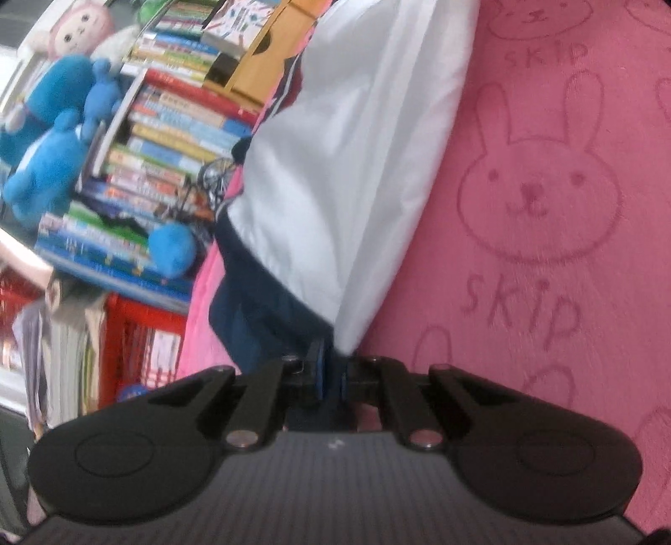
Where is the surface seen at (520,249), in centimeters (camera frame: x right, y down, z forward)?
(7.5, -0.9, 11.0)

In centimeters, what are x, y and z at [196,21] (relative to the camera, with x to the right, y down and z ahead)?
(-26.8, -48.8, 41.8)

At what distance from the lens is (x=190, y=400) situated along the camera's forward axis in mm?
76

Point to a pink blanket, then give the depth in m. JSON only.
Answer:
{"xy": [544, 209], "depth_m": 0.105}

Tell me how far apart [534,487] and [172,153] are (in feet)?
1.88

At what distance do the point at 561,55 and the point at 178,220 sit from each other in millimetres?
511

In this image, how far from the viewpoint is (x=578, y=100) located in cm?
9.8

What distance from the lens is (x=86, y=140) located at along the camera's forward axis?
0.36 meters

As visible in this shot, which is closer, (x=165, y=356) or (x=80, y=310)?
(x=80, y=310)

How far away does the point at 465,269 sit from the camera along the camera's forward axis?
126mm

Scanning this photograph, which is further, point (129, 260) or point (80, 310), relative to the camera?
point (129, 260)

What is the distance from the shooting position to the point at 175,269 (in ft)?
1.33

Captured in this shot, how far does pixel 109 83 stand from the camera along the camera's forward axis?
0.35 metres

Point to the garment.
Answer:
(335,146)

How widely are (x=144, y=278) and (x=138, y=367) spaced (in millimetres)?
142

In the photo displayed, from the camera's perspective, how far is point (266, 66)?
451mm

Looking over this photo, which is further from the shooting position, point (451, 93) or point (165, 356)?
point (165, 356)

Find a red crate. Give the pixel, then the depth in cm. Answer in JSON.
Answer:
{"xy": [143, 335], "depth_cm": 40.7}

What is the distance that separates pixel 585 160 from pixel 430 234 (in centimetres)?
8.4

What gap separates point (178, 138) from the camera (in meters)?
0.45
